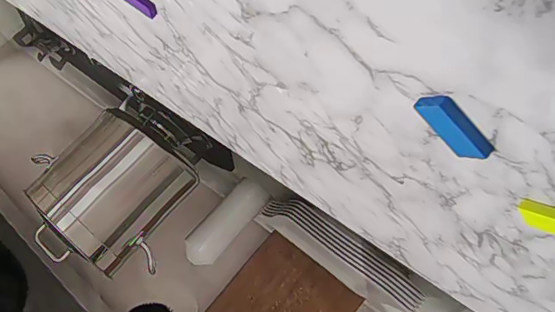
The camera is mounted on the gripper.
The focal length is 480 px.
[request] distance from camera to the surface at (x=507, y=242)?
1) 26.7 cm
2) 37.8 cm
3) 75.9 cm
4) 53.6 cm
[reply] 2) 37.8 cm
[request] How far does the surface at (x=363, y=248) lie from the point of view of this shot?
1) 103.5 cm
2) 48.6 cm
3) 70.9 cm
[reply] 3) 70.9 cm
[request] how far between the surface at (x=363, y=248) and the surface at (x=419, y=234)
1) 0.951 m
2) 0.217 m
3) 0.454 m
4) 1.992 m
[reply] 2) 0.217 m
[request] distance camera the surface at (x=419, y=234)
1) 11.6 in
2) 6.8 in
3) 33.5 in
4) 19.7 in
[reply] 4) 19.7 in
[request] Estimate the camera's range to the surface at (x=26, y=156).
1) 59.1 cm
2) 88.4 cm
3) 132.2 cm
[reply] 2) 88.4 cm
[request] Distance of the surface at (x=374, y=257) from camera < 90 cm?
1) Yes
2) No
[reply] 1) Yes
